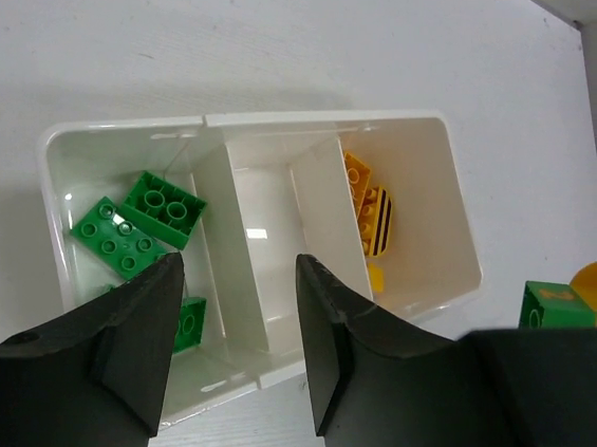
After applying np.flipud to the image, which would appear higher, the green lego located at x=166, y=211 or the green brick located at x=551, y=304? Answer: The green brick.
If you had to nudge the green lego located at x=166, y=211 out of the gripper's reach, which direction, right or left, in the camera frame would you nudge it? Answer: Left.
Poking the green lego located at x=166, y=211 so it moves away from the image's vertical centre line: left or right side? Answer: Right.
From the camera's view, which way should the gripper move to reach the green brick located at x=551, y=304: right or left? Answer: Right.
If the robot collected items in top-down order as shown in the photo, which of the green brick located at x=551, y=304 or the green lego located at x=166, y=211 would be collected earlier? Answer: The green lego.
